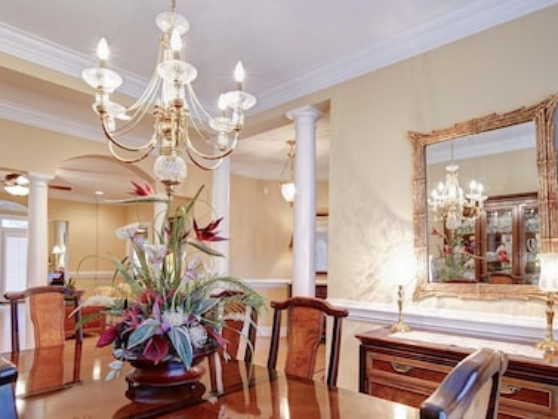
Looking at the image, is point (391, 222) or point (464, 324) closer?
point (464, 324)

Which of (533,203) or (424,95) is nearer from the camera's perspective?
(533,203)

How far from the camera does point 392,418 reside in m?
1.17

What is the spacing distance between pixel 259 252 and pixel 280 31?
164 inches

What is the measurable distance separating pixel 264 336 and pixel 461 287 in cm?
420

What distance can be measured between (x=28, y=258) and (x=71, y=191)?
4832 mm

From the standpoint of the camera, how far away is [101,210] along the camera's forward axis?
9279mm

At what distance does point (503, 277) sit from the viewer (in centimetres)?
215

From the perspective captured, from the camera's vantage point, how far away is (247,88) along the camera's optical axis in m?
3.48

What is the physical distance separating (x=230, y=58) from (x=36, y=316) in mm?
2218

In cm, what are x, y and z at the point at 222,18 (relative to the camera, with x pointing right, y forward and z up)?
(-36, 255, 116)

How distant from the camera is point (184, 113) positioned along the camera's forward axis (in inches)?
70.9

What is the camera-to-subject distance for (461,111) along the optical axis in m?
2.46

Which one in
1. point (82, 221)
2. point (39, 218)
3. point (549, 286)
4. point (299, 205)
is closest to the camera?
point (549, 286)

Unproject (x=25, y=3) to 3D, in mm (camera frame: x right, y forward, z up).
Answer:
(-1515, 2388, 1197)

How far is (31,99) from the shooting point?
3.44 meters

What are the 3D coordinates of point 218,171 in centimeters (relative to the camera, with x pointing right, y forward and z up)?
(-68, 425, 39)

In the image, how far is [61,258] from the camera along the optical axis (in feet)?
28.0

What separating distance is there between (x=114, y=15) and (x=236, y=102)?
4.27 ft

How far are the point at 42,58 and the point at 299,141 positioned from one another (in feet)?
6.55

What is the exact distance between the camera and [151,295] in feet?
4.00

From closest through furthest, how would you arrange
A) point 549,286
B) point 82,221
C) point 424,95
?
point 549,286 < point 424,95 < point 82,221

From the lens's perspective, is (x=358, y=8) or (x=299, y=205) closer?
(x=358, y=8)
